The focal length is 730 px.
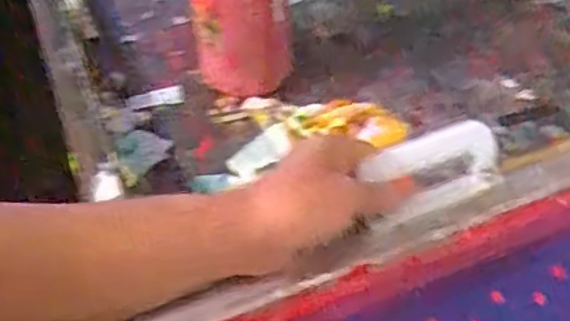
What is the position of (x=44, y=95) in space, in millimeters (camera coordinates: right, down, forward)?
(-226, -60, 705)

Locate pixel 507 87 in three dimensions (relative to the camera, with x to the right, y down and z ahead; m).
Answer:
(0.236, -0.077, 0.768)

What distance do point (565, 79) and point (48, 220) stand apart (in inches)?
22.17

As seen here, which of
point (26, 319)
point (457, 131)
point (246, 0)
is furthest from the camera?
point (246, 0)

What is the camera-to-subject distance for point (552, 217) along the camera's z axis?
57.4cm

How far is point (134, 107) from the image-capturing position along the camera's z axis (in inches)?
30.56

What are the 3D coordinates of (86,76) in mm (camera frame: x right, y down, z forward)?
(-221, -93, 831)

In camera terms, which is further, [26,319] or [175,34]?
[175,34]

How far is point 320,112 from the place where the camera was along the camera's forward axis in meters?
0.710

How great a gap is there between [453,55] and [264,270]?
0.417m

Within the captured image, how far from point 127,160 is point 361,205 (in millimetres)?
299

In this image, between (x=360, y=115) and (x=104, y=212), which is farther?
(x=360, y=115)

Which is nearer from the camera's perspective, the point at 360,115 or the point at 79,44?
the point at 360,115

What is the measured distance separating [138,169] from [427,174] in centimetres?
30.3

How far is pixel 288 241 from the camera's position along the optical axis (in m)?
0.502

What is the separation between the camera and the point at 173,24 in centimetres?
88.0

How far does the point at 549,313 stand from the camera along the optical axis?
0.528 metres

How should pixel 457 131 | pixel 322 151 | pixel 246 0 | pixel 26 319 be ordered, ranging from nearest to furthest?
1. pixel 26 319
2. pixel 322 151
3. pixel 457 131
4. pixel 246 0

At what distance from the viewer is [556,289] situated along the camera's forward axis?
0.540 m

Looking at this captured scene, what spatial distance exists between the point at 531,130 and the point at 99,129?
445 mm

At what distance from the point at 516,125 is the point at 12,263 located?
19.53 inches

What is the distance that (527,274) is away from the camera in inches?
21.54

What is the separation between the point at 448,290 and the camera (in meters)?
0.541
